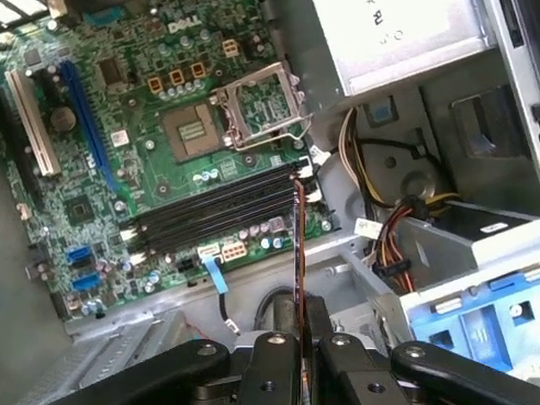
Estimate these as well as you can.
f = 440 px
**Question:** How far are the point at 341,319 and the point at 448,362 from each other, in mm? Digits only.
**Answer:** 232

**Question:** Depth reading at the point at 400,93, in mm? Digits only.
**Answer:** 368

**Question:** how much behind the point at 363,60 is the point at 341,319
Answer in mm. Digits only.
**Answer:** 115

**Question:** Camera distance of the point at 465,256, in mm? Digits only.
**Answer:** 235

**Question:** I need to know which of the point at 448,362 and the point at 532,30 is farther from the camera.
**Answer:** point at 532,30

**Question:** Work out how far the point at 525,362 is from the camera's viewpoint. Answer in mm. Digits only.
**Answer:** 220

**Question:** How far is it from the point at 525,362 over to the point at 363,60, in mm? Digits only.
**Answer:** 173

